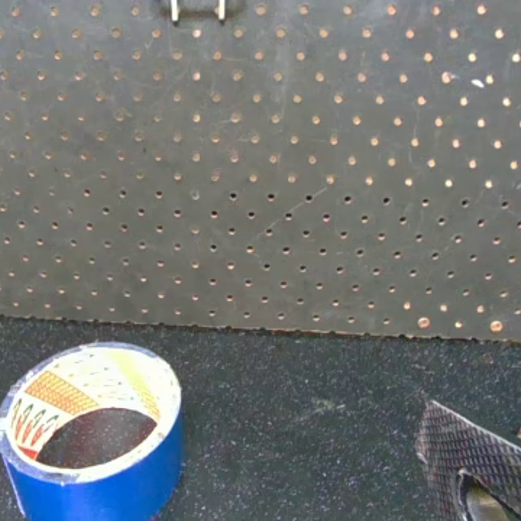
**Question:** Should a planner that only sees the right half of the picture be able to grasp the tape roll?
**Answer:** no

**Question:** After turning this image 90 degrees to the right, is the tape roll in the bottom or top half?
**Answer:** top

**Question:** If you had to point to where the pegboard seen at (359, 167) is, would you point left or right of centre?
**Answer:** right

**Question:** Sliding the pegboard seen at (359, 167) straight sideways out of the frame, which way is the longer trip, right or left?
**Answer:** left

